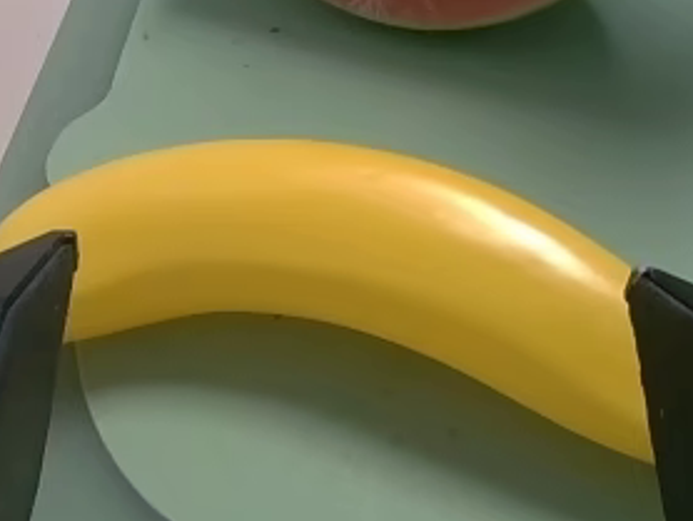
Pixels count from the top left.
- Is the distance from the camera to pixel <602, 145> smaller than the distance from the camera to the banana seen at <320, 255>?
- No.
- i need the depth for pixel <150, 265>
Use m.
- 0.202 metres or so.
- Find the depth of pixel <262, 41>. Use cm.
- Pixel <262, 41> sits about 27.8 centimetres away.
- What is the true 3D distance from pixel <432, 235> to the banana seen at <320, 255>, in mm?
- roughly 22 millimetres
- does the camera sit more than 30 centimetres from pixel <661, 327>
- No.
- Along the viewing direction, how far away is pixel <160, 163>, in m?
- Roughly 0.208 metres.
